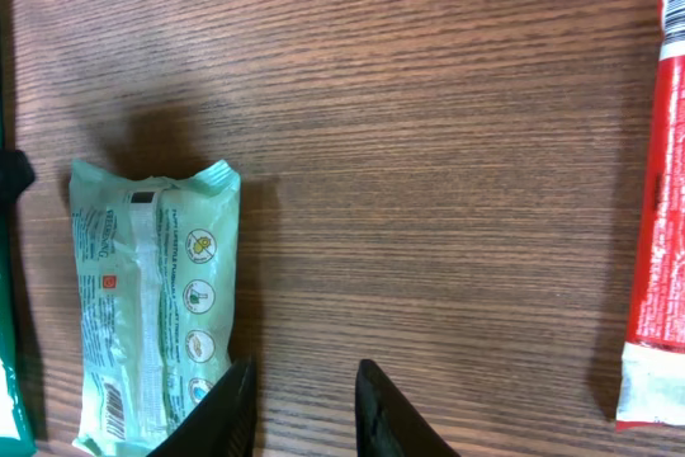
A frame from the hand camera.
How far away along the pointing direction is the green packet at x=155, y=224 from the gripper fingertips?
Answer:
7 centimetres
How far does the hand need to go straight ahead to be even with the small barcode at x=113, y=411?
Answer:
5 centimetres
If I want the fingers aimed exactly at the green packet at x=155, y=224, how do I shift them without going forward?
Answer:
Left 6 centimetres and up 1 centimetre
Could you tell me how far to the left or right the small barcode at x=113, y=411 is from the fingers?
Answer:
Left 8 centimetres
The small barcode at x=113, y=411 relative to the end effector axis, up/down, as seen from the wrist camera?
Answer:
Down 7 centimetres
